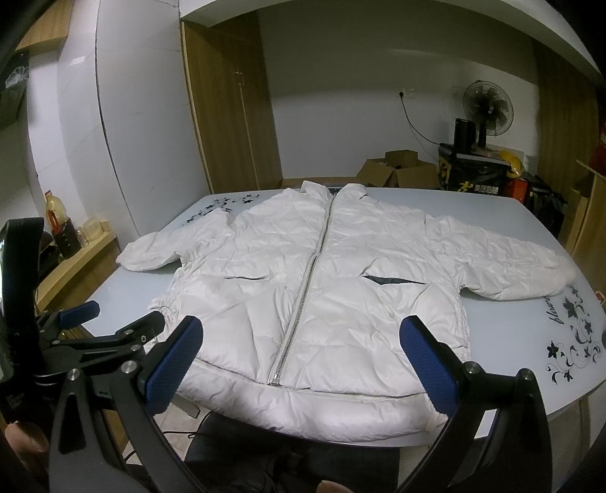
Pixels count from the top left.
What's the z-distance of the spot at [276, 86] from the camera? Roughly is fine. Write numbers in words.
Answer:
one hundred seventy-three centimetres
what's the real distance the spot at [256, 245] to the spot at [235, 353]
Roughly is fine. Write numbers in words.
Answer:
twenty-nine centimetres
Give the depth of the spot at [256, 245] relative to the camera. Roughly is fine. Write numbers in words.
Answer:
fifty-three centimetres
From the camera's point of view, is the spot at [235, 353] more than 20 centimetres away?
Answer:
yep
